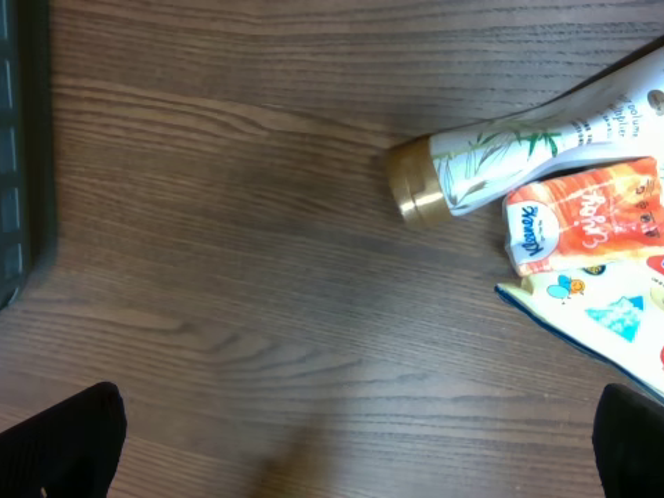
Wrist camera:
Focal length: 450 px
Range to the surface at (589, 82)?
The depth is 245 millimeters.

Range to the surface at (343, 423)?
The depth is 344 millimeters.

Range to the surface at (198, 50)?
The depth is 280 millimeters.

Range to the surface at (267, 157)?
The depth is 292 millimeters.

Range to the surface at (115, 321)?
The depth is 353 millimeters.

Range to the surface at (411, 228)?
The depth is 289 millimeters.

